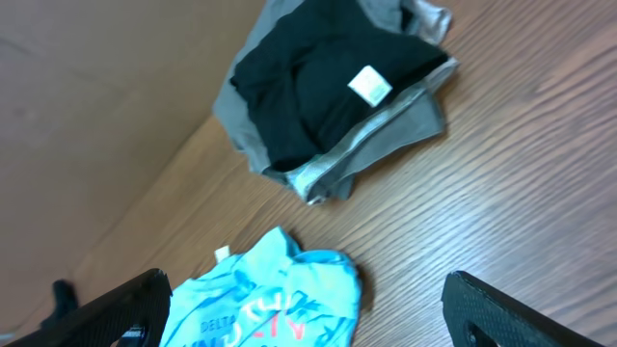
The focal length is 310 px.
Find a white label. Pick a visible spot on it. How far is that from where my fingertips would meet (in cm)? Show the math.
Where the fingertips would meet: pixel (305, 287), depth ≈ 9.5 cm
White label: pixel (369, 85), depth ≈ 31.4 cm
Ahead = object depth − fingertip depth = 31.4 − 9.5 = 21.9 cm
Right of the fingertips ≈ 6.4 cm
Down from the fingertips ≈ -12.2 cm
Total distance = √(ahead² + right² + down²) = √(21.9² + 6.4² + (-12.2)²) = 25.9 cm
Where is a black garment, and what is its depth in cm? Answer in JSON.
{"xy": [324, 41], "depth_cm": 36.9}
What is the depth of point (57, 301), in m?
0.725
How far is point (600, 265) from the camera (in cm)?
25.8
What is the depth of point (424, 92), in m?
0.339
